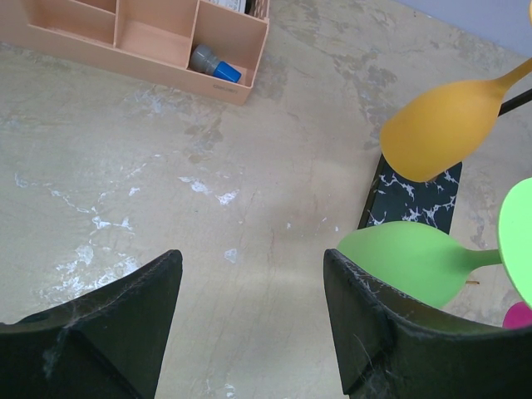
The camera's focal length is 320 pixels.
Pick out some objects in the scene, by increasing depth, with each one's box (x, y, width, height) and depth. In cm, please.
green plastic wine glass: [337, 221, 163, 87]; 21.9 cm
orange plastic wine glass: [380, 59, 152, 123]; 28.9 cm
small bottle blue cap: [213, 62, 29, 21]; 41.4 cm
black marble box: [358, 155, 104, 79]; 46.7 cm

